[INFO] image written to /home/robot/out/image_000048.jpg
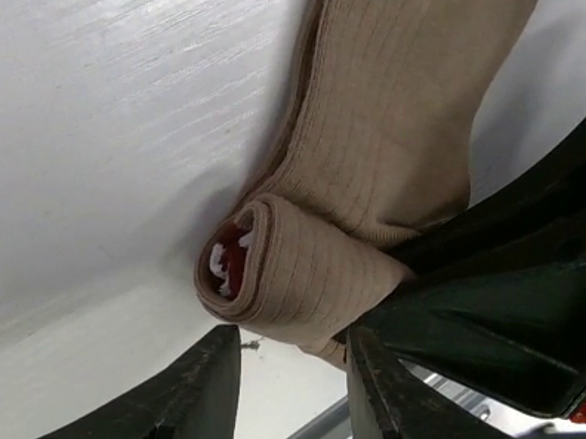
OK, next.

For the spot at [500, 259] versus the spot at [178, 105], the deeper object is the spot at [500, 259].
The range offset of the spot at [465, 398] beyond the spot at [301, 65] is 17.1 cm.
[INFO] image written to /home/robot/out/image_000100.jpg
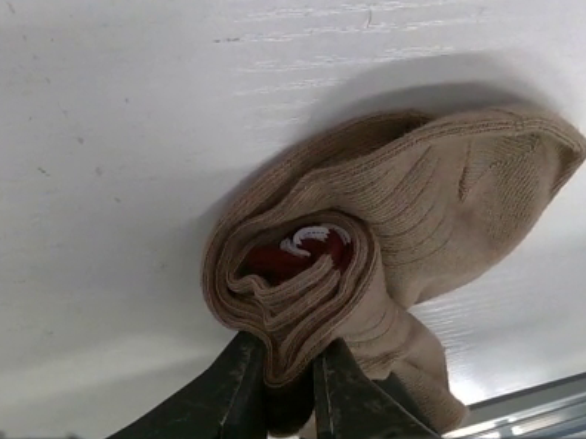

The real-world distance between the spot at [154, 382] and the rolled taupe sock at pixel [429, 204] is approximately 10.6 cm.
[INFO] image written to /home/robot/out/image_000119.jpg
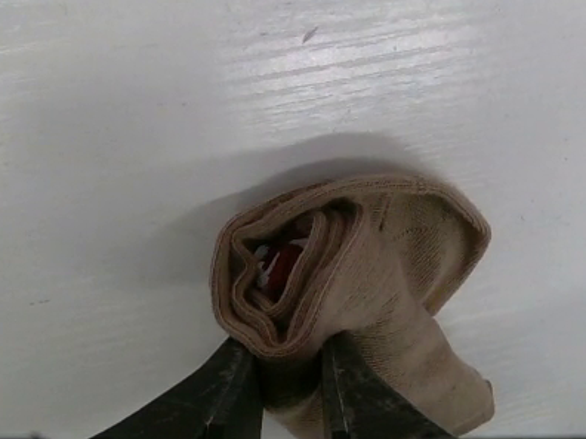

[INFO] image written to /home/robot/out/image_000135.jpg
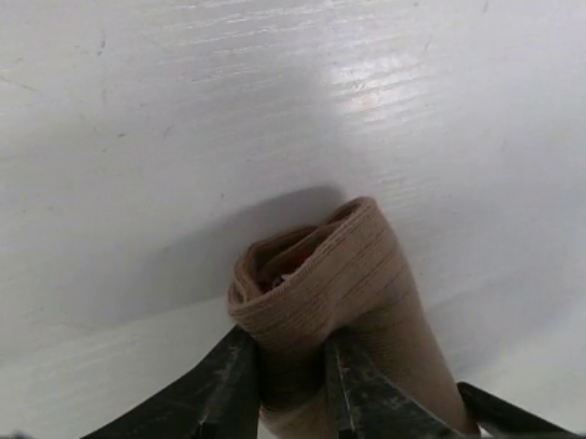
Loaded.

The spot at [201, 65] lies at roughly 13.2 cm from the camera.
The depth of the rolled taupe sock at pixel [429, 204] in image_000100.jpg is 14.6 cm.
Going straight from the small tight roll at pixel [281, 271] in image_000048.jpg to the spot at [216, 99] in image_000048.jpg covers 4.8 cm.
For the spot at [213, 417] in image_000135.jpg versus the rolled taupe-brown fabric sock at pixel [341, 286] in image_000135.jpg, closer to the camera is the spot at [213, 417] in image_000135.jpg.
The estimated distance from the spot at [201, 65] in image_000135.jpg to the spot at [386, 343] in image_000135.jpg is 8.2 cm.
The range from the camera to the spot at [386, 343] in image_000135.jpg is 14.9 cm.
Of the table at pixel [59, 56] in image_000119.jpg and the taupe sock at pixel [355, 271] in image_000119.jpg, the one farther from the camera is the taupe sock.
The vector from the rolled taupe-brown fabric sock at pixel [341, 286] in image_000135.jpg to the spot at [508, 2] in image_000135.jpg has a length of 8.5 cm.
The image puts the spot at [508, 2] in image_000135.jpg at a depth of 15.2 cm.
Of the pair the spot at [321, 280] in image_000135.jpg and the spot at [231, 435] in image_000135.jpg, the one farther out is the spot at [321, 280] in image_000135.jpg.
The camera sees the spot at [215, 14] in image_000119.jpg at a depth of 12.5 cm.
